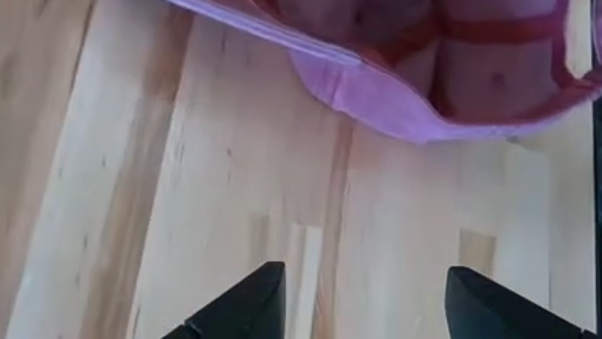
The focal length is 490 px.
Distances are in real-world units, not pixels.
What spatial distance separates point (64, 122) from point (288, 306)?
5.34 inches

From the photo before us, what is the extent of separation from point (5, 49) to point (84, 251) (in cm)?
9.5

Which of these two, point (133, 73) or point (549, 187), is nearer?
point (133, 73)

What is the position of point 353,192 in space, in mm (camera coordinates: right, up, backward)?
(30, -13, -280)

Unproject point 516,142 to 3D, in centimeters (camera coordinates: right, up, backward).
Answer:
(15.5, 2.0, -34.6)

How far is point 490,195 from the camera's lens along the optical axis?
1.059 ft

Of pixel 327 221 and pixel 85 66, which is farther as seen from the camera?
pixel 327 221

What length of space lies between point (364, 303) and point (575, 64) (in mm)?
282

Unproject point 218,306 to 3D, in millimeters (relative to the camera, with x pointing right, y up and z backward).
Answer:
(-14, -23, -82)

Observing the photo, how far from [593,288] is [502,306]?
0.327 meters

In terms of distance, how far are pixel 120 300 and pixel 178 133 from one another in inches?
3.28

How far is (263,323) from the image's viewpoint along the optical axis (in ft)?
0.259

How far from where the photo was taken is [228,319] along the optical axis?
0.249 ft

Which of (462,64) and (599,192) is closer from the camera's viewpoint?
(462,64)

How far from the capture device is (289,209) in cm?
26.2

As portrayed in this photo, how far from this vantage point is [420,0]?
0.977ft

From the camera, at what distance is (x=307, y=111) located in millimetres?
281

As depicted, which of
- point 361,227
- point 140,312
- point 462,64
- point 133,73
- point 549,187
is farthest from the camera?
point 549,187

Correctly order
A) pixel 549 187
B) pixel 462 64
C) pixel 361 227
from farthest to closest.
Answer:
1. pixel 549 187
2. pixel 462 64
3. pixel 361 227

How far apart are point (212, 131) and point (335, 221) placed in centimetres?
8.1

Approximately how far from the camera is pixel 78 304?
0.212 m

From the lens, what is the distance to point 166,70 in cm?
25.4

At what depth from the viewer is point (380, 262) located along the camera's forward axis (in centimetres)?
27.6
